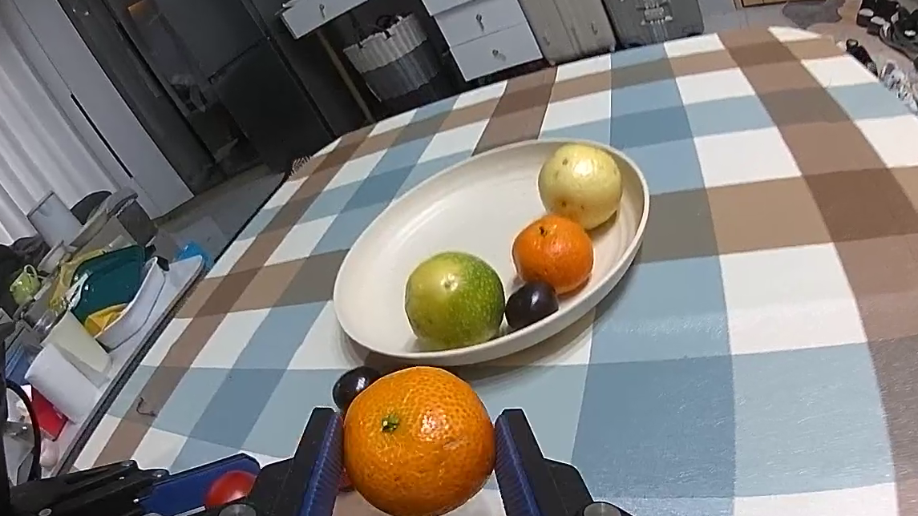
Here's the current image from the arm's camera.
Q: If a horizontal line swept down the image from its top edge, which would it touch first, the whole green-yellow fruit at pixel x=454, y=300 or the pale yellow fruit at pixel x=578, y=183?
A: the pale yellow fruit
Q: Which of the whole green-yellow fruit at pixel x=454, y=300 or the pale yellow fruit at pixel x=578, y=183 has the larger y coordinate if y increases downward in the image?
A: the whole green-yellow fruit
